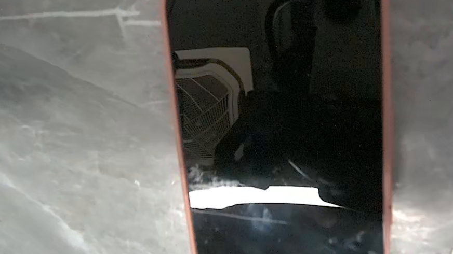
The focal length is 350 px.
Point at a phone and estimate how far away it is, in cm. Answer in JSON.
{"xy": [275, 22], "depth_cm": 11.2}
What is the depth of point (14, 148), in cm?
15.4
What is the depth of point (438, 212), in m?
0.124
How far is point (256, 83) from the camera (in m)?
0.118
